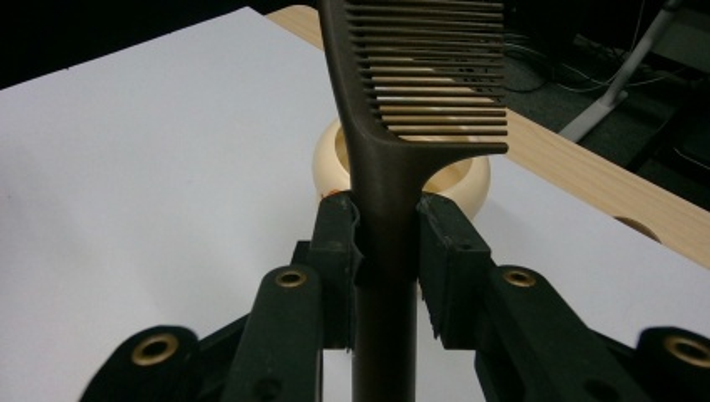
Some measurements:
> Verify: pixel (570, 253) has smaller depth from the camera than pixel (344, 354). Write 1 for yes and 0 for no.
0
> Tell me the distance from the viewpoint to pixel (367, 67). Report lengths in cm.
9.5
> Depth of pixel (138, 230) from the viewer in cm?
28.3
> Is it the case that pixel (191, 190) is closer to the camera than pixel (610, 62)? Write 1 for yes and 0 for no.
1
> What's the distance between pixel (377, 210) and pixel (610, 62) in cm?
200.3
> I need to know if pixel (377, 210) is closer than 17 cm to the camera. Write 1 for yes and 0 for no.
1
